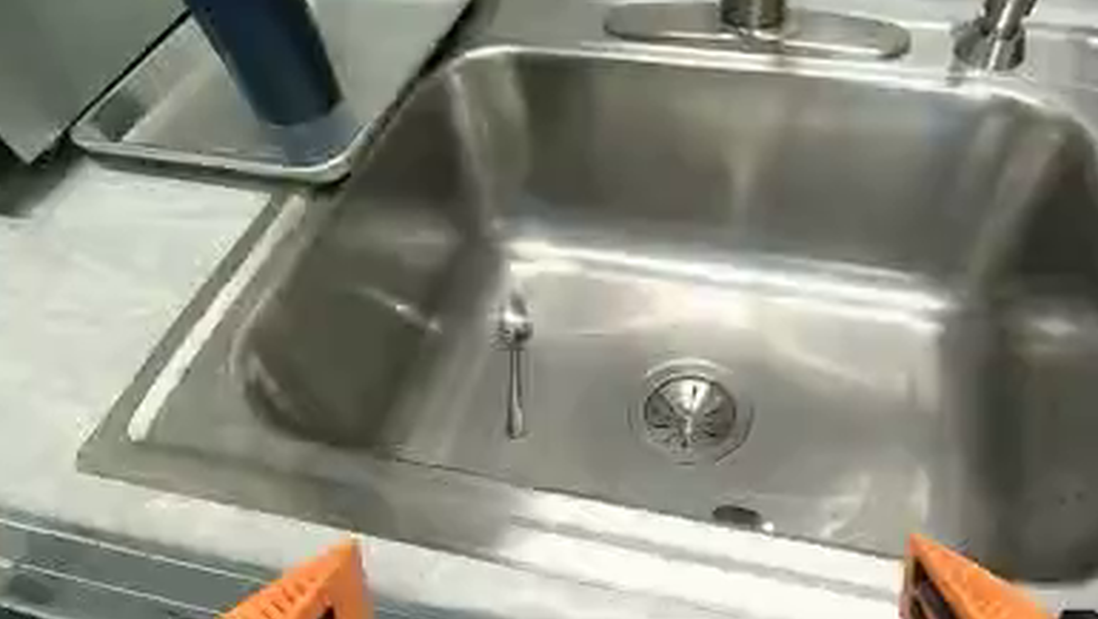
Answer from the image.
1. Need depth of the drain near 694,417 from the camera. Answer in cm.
63.8 cm
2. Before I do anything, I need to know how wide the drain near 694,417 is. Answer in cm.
10.1 cm
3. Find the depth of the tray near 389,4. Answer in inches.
25.2 in
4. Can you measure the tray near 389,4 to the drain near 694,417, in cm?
48.4 cm
